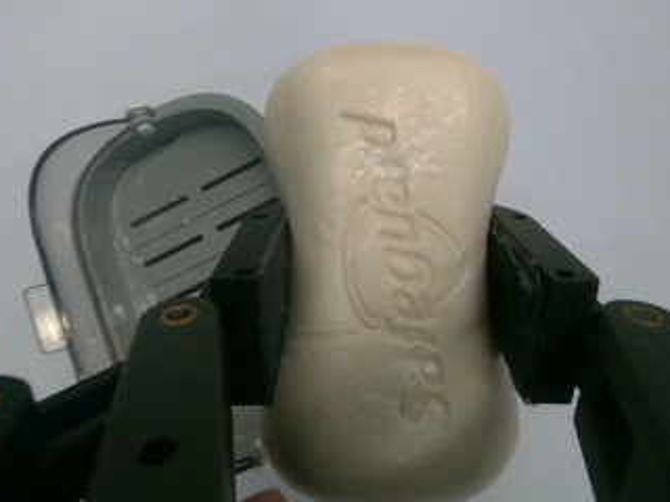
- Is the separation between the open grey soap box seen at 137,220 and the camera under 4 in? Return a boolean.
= false
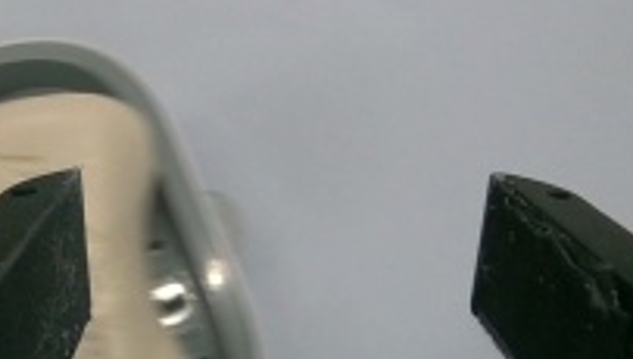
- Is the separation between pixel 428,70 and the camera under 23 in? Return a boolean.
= true
